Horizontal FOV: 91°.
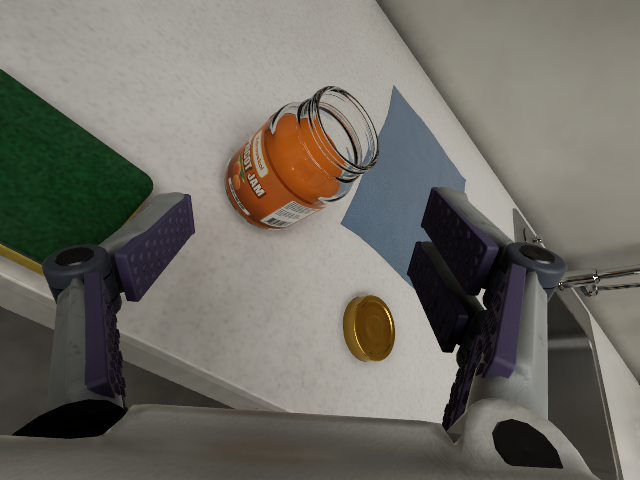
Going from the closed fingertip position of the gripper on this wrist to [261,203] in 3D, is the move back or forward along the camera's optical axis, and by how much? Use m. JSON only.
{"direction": "forward", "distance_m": 0.085}

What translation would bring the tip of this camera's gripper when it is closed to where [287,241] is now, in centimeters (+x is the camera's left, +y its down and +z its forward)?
(2.2, 0.4, 13.6)

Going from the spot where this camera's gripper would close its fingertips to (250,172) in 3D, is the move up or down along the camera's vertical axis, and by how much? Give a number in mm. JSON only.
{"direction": "up", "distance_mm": 42}

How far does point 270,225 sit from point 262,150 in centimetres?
6.2

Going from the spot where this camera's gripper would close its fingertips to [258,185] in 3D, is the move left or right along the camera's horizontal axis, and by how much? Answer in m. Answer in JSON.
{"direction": "left", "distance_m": 0.035}

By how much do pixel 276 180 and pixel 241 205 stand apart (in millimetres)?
46

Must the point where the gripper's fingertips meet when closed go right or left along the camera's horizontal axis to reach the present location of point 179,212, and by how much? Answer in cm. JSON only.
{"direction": "left", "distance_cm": 4.9}

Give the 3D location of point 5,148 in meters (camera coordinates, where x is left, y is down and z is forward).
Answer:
(0.137, -0.040, 0.136)

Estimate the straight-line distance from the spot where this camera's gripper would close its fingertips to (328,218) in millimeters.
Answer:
179

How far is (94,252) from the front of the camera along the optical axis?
0.088 metres

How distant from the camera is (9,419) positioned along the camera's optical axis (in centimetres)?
73.9

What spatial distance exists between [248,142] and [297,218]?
63mm

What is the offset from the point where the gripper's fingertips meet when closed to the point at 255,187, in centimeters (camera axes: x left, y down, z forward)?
(3.8, -3.2, 7.9)

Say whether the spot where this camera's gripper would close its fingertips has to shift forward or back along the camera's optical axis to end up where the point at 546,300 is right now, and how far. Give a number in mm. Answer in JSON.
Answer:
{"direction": "back", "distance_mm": 52}

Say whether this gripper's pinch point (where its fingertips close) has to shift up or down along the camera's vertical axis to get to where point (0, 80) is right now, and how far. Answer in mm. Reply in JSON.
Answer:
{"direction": "up", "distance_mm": 69}

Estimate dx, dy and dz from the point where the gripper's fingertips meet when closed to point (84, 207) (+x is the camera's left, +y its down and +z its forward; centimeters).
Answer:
(10.7, -1.2, 1.9)

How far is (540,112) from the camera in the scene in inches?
23.39

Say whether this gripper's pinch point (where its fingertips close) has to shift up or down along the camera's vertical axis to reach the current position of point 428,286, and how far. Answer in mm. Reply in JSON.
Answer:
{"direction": "down", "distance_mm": 22}

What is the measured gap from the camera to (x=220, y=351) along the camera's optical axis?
0.671ft

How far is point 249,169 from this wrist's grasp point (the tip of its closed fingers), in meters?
0.098
